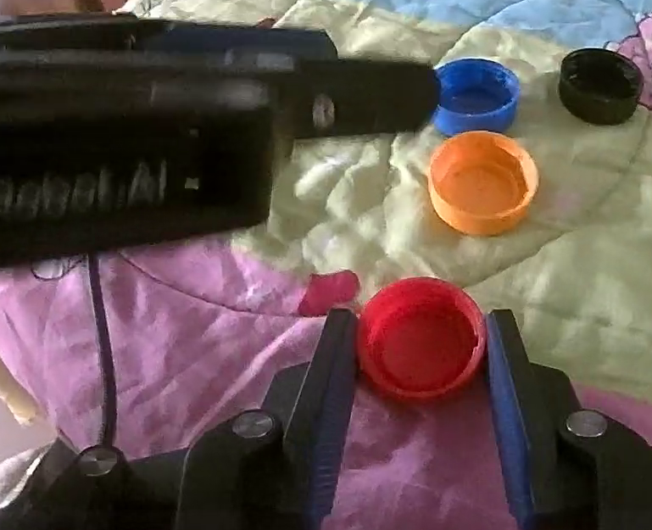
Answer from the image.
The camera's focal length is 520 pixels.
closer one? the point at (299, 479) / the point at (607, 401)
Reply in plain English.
The point at (299, 479) is closer.
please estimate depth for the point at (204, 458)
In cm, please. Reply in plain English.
Somewhere near 7.4 cm.
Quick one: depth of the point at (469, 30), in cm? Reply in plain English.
It's 18.9 cm away.
